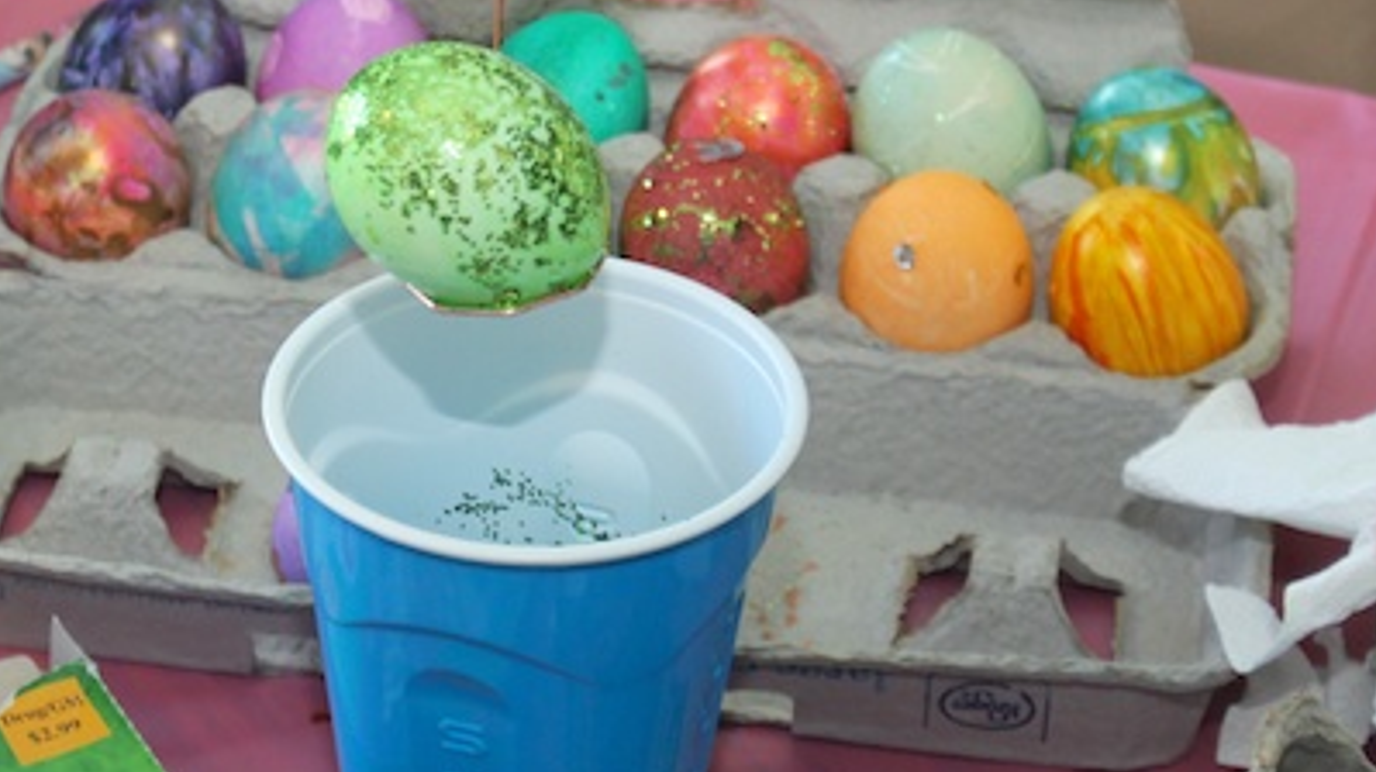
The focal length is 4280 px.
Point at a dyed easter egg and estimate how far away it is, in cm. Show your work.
Position in the image: (467, 177)
Edges: (346, 84), (591, 277)
Size in pixels = √((591 - 346)² + (277 - 84)²) = 312 px
Physical size ≈ 5.5 cm
Depth = focal length · physical size / size in pixels = 4280 · 5.5 / 312 = 75.4 cm
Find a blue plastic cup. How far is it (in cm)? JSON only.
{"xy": [532, 601], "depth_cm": 69.3}
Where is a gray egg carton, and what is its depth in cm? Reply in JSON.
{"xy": [888, 480], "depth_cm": 86.2}
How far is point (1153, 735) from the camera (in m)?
0.790
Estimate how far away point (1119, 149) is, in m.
0.903
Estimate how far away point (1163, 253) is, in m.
0.854
